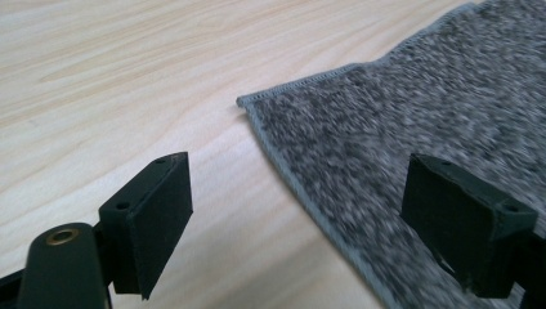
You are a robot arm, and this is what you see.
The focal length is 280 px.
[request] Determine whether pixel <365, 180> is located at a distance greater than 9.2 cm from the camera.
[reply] Yes
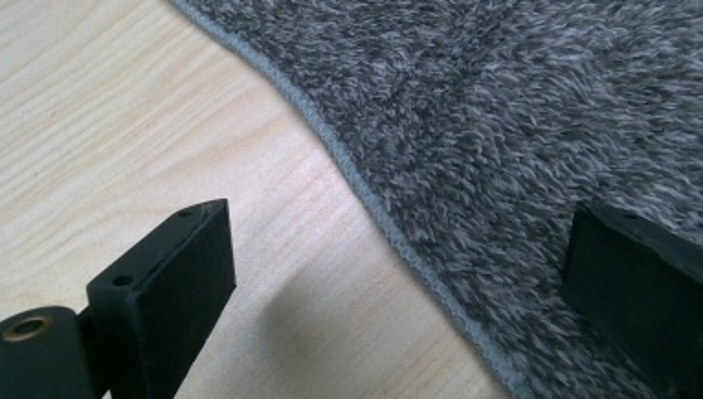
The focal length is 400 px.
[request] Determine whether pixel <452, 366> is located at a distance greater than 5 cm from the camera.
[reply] Yes
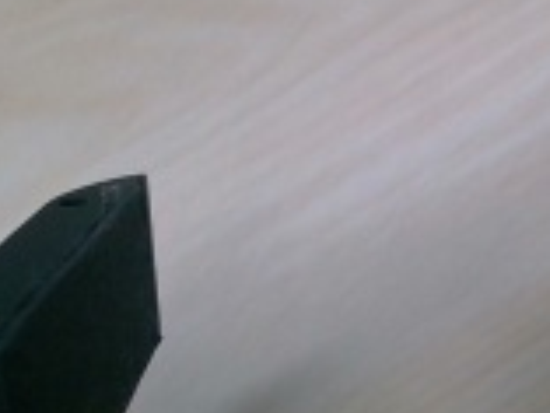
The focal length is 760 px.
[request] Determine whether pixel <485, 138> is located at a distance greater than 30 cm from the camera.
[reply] No
